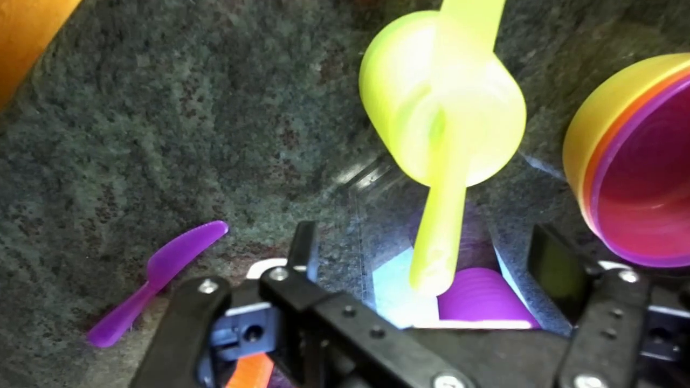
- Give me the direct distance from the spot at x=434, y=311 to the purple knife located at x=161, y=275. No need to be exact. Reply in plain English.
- Going straight from the spot at x=434, y=311 to the purple knife located at x=161, y=275 covers 22 centimeters.
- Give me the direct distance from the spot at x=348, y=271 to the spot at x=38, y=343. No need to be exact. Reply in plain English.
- Going straight from the spot at x=348, y=271 to the spot at x=38, y=343 covers 28 centimeters.
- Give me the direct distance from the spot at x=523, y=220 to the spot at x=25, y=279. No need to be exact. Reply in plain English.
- Going straight from the spot at x=523, y=220 to the spot at x=25, y=279 covers 38 centimeters.
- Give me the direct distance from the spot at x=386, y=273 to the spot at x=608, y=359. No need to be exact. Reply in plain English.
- Going straight from the spot at x=386, y=273 to the spot at x=608, y=359 covers 24 centimeters.
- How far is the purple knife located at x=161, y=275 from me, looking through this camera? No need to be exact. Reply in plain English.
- Relative to the camera, the purple knife located at x=161, y=275 sits at a depth of 30 centimeters.
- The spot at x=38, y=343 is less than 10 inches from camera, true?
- no
